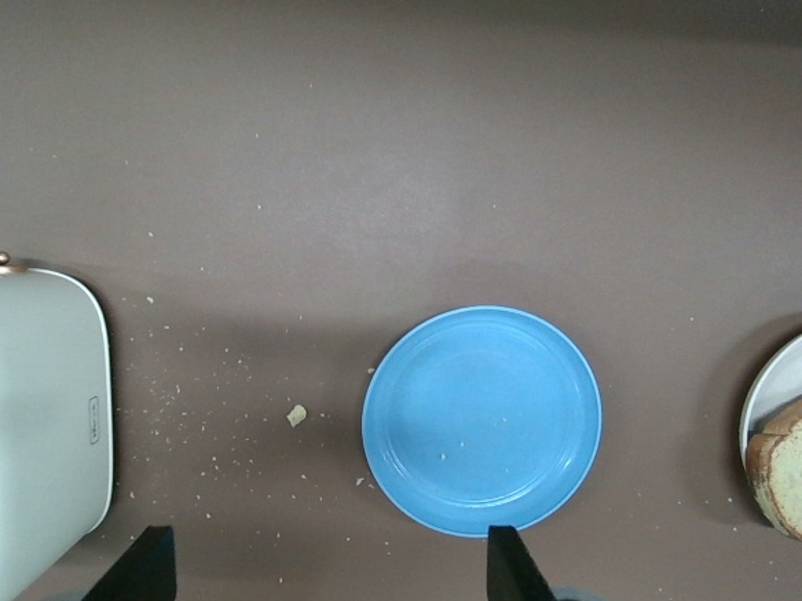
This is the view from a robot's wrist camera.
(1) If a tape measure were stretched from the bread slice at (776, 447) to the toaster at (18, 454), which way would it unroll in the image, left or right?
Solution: Left
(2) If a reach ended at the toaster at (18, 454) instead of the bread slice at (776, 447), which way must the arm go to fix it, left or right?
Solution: Right
